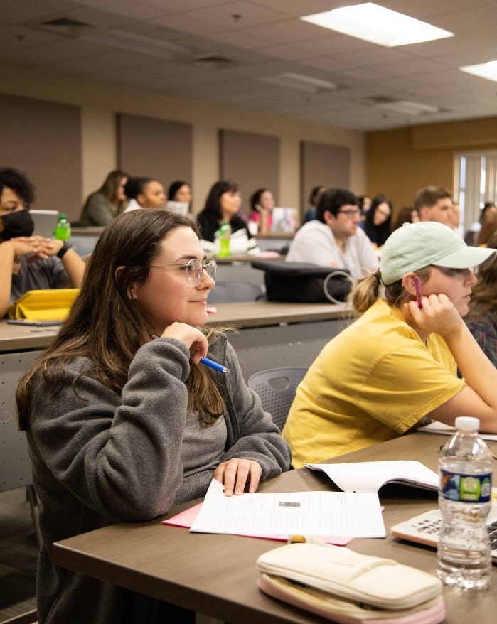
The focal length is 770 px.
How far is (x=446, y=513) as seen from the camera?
3.45 feet

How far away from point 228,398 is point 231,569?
643mm

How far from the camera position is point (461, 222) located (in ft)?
44.0

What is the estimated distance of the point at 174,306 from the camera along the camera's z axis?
1508mm

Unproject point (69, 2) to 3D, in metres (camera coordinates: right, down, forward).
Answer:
(-1.43, -2.47, 6.14)

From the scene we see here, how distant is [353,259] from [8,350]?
312 cm

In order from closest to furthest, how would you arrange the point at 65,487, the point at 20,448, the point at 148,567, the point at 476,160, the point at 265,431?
the point at 148,567, the point at 65,487, the point at 265,431, the point at 20,448, the point at 476,160

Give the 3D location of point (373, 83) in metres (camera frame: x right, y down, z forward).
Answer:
(1.54, -2.81, 9.47)

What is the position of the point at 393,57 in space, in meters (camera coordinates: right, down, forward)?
(1.51, -2.66, 8.04)

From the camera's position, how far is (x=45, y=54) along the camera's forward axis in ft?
26.8

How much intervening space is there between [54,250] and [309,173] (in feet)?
33.0

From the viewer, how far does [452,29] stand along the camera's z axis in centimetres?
694

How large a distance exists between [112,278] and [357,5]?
5.48m

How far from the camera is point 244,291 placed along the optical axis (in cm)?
421

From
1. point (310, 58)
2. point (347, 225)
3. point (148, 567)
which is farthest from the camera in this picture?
point (310, 58)

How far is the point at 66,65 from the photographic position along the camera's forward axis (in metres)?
8.69

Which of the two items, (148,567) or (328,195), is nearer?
(148,567)

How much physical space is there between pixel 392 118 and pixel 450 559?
484 inches

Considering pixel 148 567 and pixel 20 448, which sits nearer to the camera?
pixel 148 567

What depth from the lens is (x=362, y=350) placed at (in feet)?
6.02

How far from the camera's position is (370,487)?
134 centimetres

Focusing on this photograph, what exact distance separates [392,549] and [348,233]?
4108mm

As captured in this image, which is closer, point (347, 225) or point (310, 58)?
point (347, 225)
